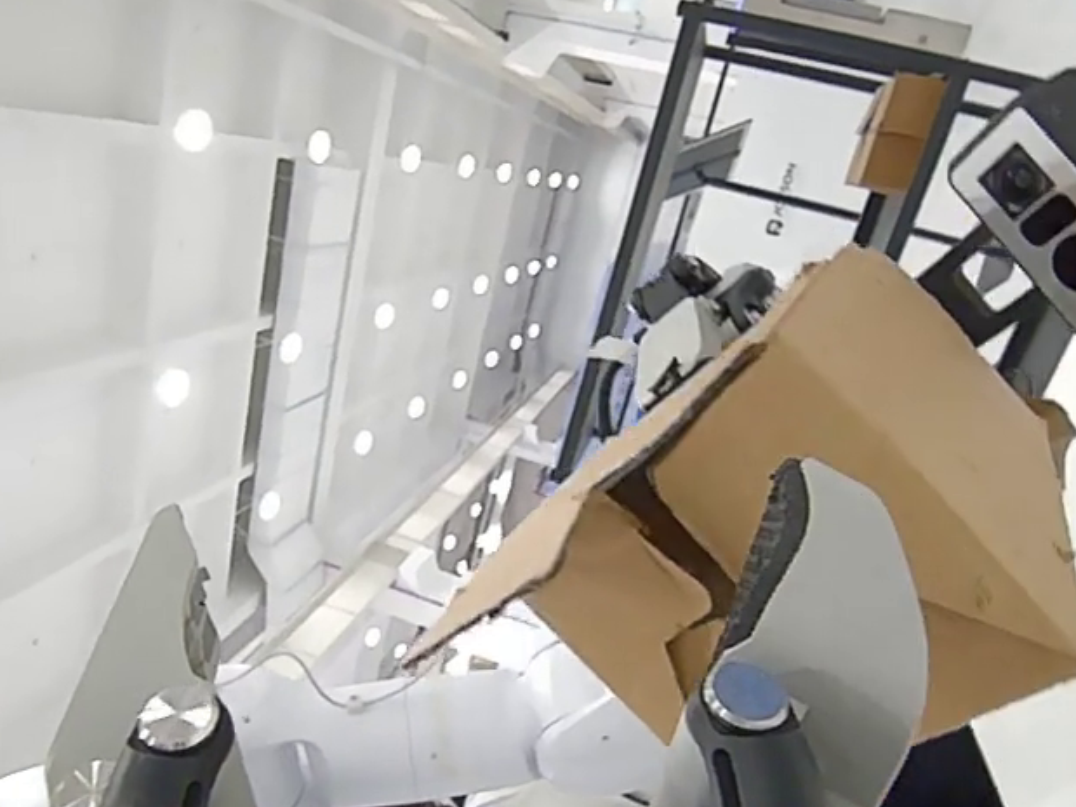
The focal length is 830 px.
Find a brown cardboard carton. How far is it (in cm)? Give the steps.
Position in the image: (894, 138)
Opposite edges: (877, 190), (912, 75)
Size in pixels = sqrt((912 - 877)**2 + (190 - 75)**2) = 120 px
True size ~ 18.1 cm
Depth = focal length * true size / size in pixels = 830 * 18.1 / 120 = 125.2 cm
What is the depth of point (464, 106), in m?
5.80
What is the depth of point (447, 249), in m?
6.09
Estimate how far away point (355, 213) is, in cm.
517.1
